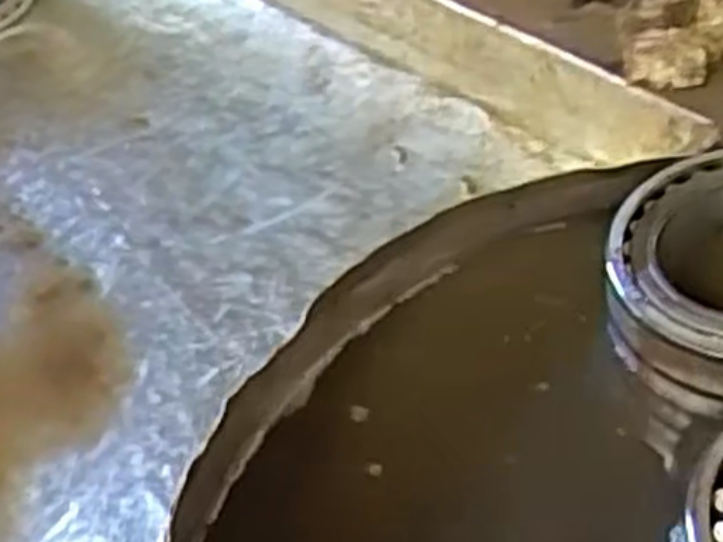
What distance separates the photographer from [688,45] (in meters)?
1.021

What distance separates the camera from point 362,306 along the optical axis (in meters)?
0.576

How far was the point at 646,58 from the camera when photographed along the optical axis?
40.60 inches

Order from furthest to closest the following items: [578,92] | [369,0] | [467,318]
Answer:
1. [369,0]
2. [578,92]
3. [467,318]

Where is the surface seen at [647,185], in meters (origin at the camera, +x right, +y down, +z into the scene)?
(0.159, -0.048, 0.590)

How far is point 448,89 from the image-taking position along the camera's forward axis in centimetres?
102.6

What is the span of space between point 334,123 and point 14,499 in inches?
17.51

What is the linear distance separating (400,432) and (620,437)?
4.27 inches

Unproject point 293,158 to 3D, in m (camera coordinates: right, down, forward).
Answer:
(-0.063, -0.106, 1.011)

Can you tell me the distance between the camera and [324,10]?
3.605ft

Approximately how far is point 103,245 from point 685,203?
55.6 centimetres

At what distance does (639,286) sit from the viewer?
21.31 inches

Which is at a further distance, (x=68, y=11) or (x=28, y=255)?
(x=68, y=11)

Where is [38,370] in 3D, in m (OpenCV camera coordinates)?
(-0.257, 0.079, 0.874)

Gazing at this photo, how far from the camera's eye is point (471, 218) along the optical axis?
0.598m

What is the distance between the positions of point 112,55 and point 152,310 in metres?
0.354

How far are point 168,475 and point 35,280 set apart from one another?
258mm

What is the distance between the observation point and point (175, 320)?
0.897m

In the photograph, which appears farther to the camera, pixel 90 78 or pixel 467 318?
pixel 90 78

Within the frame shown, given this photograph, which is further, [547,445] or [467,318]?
[467,318]

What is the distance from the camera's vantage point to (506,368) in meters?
0.562

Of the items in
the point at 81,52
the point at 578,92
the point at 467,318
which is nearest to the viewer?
the point at 467,318

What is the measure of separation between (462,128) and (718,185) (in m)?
0.431
